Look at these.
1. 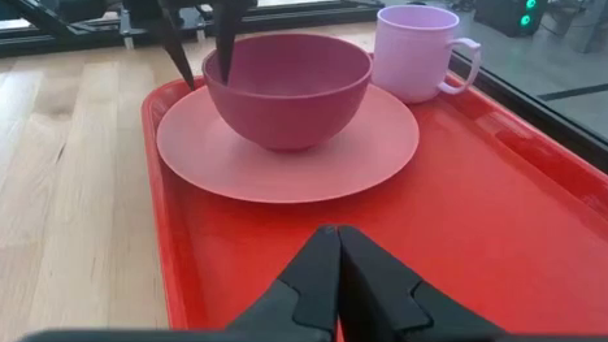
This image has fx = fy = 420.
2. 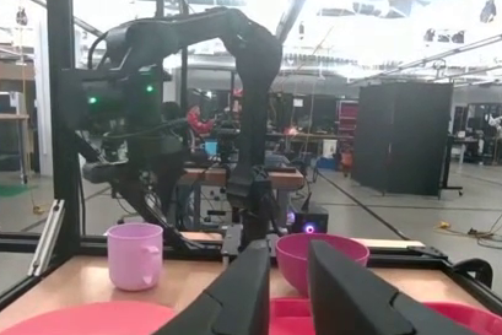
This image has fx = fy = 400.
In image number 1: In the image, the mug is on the right.
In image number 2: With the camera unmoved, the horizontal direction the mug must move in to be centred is right.
